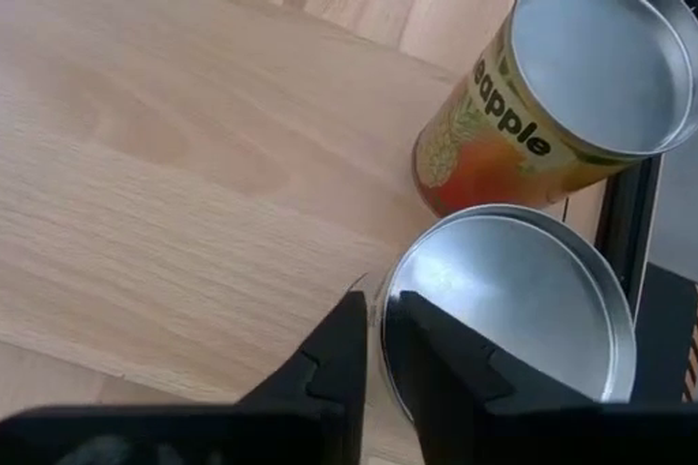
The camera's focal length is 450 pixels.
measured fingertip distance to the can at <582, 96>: 94 millimetres
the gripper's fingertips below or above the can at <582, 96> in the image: below
